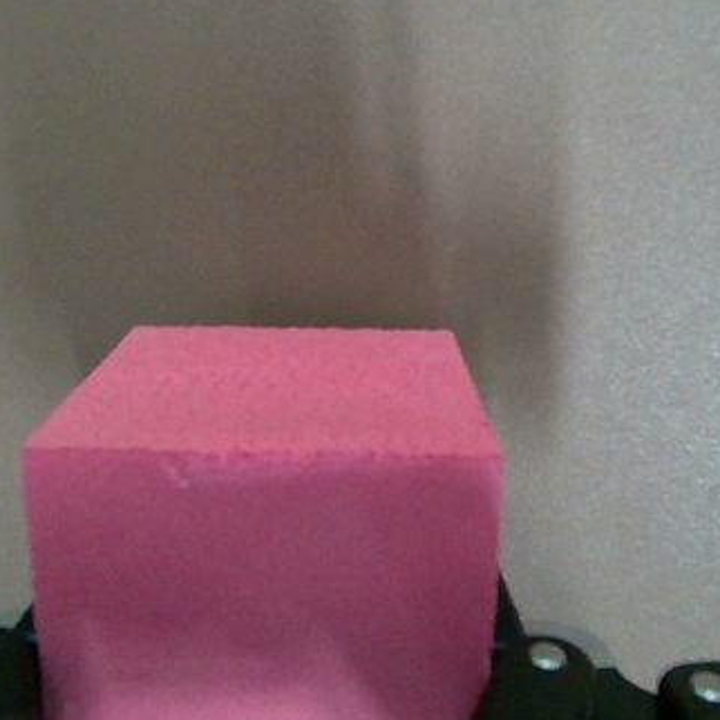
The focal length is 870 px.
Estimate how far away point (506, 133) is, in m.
0.16
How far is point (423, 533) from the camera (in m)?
0.10
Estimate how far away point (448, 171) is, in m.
0.16
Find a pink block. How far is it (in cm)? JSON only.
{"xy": [262, 506], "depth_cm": 10.2}
